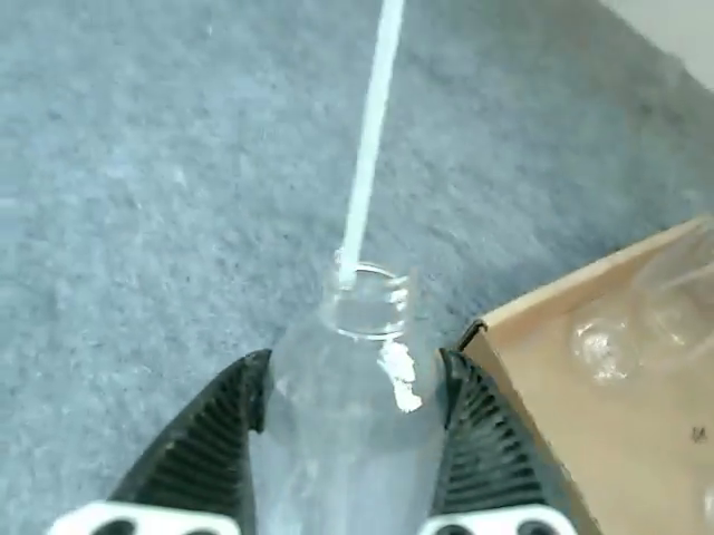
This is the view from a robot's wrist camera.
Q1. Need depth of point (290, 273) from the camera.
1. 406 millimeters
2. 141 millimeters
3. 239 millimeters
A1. 3.

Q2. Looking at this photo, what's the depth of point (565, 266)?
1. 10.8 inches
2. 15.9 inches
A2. 1.

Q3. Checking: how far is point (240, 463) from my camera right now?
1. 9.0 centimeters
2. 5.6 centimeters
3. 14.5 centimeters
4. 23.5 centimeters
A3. 1.

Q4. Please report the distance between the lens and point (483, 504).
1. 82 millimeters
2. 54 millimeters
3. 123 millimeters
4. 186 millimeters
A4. 1.

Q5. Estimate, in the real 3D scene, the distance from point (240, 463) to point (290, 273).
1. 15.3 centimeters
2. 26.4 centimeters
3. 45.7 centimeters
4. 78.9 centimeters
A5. 1.

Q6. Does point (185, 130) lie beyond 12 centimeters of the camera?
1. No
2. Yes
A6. 2.

